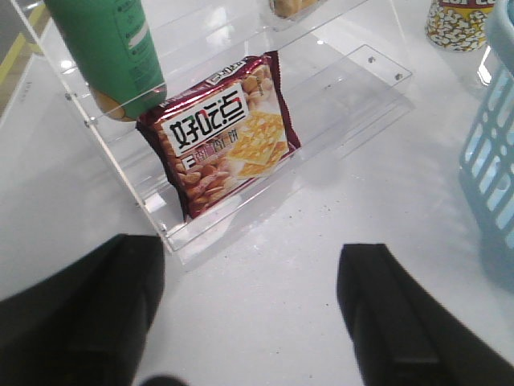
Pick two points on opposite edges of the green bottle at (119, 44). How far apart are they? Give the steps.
Actual size ≈ 6.6 cm
Edge pixels: (77, 66), (149, 30)
Apparent size = sqrt((149 - 77)^2 + (66 - 30)^2) = 80 px
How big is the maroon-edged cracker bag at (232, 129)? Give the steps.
Actual size ≈ 13.9 cm
Edge pixels: (164, 168), (284, 101)
Apparent size = sqrt((284 - 164)^2 + (168 - 101)^2) = 137 px
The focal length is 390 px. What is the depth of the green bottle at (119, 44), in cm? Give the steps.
Depth = focal length * actual size / apparent size = 390 * 6.6 / 80 = 32.2 cm
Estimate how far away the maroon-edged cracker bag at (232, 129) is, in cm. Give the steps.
Depth = focal length * actual size / apparent size = 390 * 13.9 / 137 = 39.6 cm
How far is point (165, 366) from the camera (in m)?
0.337
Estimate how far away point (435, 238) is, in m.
0.389
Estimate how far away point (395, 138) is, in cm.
46.4
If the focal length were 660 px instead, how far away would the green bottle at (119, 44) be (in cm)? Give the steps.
Depth = focal length * actual size / apparent size = 660 * 6.6 / 80 = 54.5 cm
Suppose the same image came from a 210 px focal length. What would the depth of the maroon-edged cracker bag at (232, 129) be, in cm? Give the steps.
Depth = focal length * actual size / apparent size = 210 * 13.9 / 137 = 21.3 cm
